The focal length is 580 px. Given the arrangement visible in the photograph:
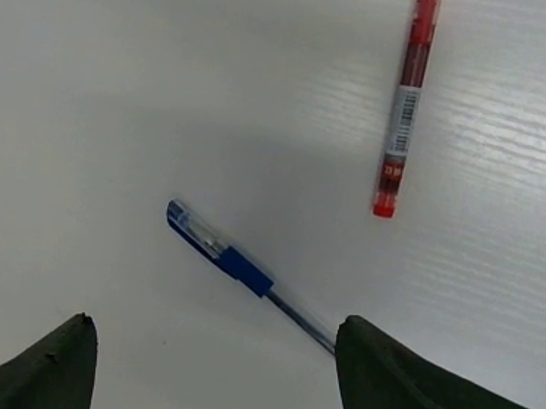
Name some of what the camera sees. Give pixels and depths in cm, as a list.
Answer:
- blue pen (238, 267): 28.5 cm

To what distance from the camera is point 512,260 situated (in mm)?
264

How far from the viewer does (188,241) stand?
29.0 centimetres

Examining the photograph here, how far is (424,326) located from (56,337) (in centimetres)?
19.8

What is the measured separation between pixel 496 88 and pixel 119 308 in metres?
0.215

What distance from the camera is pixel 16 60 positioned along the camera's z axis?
0.976 feet

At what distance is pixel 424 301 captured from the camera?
0.902 feet

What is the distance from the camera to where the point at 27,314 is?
324 millimetres

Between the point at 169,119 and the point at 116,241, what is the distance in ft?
0.235

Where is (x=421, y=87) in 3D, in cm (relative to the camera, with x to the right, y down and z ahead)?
(6.4, -5.0, 25.9)

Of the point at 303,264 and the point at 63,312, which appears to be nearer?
the point at 303,264

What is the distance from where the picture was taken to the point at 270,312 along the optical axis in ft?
0.958

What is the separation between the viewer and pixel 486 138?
258 mm

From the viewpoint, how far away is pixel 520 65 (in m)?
0.250

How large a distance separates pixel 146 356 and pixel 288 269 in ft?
0.320

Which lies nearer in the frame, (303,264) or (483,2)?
(483,2)

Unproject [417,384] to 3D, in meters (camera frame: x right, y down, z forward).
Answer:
(0.024, 0.030, 0.096)
